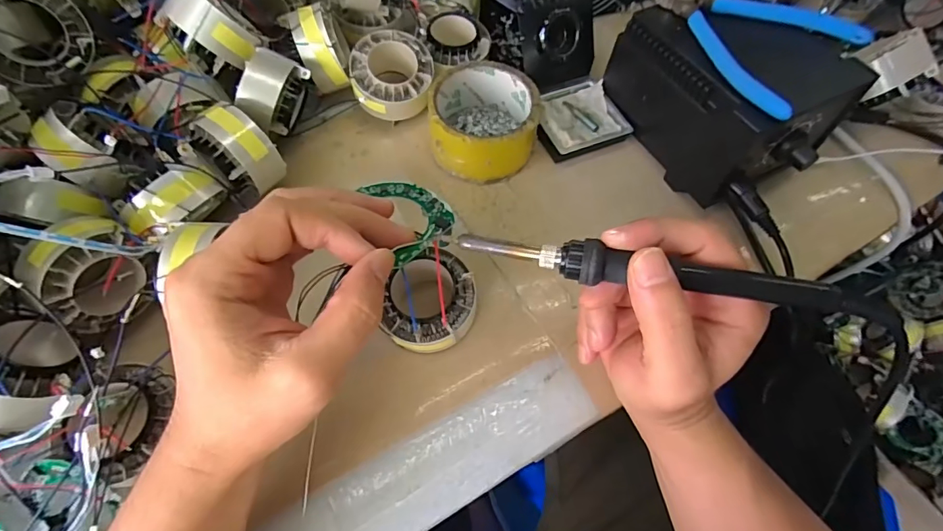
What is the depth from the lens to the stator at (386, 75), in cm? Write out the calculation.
Edges: (392, 29), (392, 122)
Actual size across the line of sight ~ 7.6 cm
Size in the image = 122 - 29 = 93 px
Focal length ~ 460 px
Depth = focal length * actual size / size in the image = 460 * 7.6 / 93 = 37.6 cm
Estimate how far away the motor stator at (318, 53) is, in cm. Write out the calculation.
Edges: (306, 5), (337, 90)
Actual size across the line of sight ~ 7.5 cm
Size in the image = sqrt((337 - 306)**2 + (90 - 5)**2) = 90 px
Depth = focal length * actual size / size in the image = 460 * 7.5 / 90 = 38.3 cm
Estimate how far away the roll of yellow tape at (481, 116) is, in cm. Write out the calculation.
Edges: (484, 60), (484, 183)
Actual size across the line of sight ~ 9.9 cm
Size in the image = 183 - 60 = 123 px
Depth = focal length * actual size / size in the image = 460 * 9.9 / 123 = 37.0 cm
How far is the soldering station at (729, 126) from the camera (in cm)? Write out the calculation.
Edges: (604, 78), (877, 78)
Actual size across the line of sight ~ 20.8 cm
Size in the image = 877 - 604 = 273 px
Depth = focal length * actual size / size in the image = 460 * 20.8 / 273 = 35.0 cm
